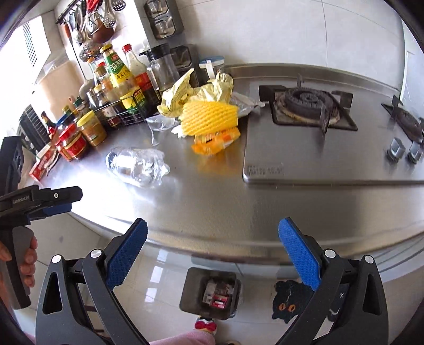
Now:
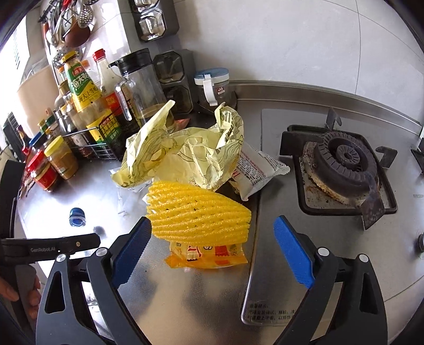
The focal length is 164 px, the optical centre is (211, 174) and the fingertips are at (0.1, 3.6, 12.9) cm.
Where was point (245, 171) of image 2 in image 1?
[236, 104]
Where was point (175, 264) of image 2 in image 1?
[198, 151]
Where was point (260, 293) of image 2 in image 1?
[253, 159]
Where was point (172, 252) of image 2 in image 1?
[196, 142]
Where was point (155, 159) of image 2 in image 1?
[183, 99]
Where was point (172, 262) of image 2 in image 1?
[196, 149]
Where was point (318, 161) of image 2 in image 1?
[286, 102]
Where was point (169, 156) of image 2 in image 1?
[191, 98]
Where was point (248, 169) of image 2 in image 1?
[238, 103]
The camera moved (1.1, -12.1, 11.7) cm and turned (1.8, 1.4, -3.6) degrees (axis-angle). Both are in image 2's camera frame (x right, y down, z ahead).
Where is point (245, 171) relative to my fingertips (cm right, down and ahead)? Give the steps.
In image 1: (236, 104)
Lens distortion: too large to triangulate
Estimated depth ≈ 18.6 cm
Right of the camera = (x - centre x) × depth / focal length = (245 - 211) × 18.6 / 164 = 3.9 cm
Down from the camera = (y - centre y) × depth / focal length = (171 - 174) × 18.6 / 164 = -0.3 cm
Offset = (right, down, depth) - fingertips = (3.9, -0.3, 18.6) - (0.1, 3.6, 12.9) = (3.8, -3.9, 5.7) cm
Between the fingers? no
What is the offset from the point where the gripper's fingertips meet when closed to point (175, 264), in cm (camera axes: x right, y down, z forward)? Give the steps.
In image 1: (198, 151)
Lens distortion: too large to triangulate
Estimated depth ≈ 14.0 cm
Right of the camera ≈ -3.6 cm
Down from the camera ≈ 8.8 cm
Offset = (right, down, depth) - fingertips = (-3.6, 8.8, 14.0) - (0.1, 3.6, 12.9) = (-3.7, 5.2, 1.1) cm
Between the fingers? no
